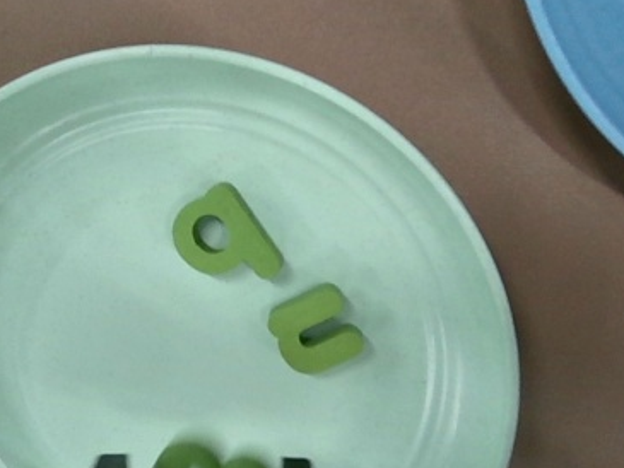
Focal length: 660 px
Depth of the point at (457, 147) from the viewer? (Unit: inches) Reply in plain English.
Around 8.0 in.
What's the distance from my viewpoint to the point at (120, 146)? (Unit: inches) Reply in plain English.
Somewhere near 7.7 in.
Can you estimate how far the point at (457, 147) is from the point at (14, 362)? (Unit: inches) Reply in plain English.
Roughly 6.2 in.
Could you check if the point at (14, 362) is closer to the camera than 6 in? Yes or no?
no
